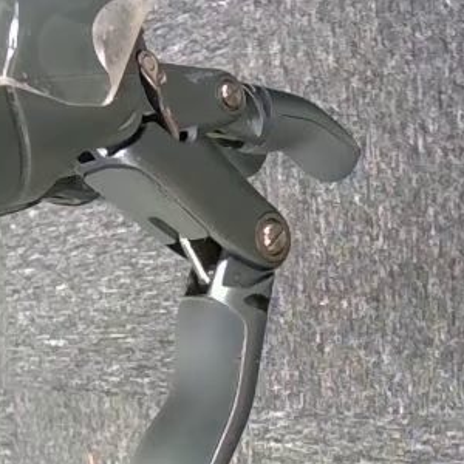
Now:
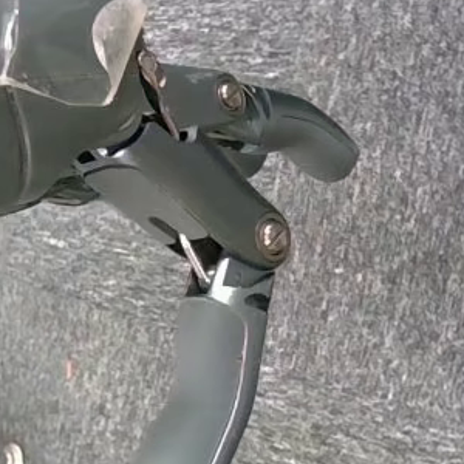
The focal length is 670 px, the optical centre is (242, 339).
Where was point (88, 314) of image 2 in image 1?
[100, 403]
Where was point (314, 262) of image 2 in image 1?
[299, 300]
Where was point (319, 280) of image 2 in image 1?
[308, 316]
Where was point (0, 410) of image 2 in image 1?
out of view
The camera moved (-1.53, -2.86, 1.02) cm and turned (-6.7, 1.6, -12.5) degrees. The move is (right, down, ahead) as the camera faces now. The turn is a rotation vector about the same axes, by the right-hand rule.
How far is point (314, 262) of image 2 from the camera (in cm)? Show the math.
In image 1: (299, 300)
Lens distortion: small
Corrected for the turn = (299, 300) rotated by (6.7, -1.6, 12.5) degrees = (297, 233)
Shift in y = 233 - 262 = -29 px
Pixels from centre = 233 - 339 = -106 px
Depth = (focal length * move down - pixels from centre * move ahead) / shift = (670 * (-2.86) - (-106) * 1.02) / (-29) = (-1916.2 - (-108.12)) / (-29) = -1808.08 / (-29) = 62.3 cm
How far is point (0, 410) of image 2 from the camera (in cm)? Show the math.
In image 1: out of view, so can't triangulate
Estimated depth ≈ 95.6 cm
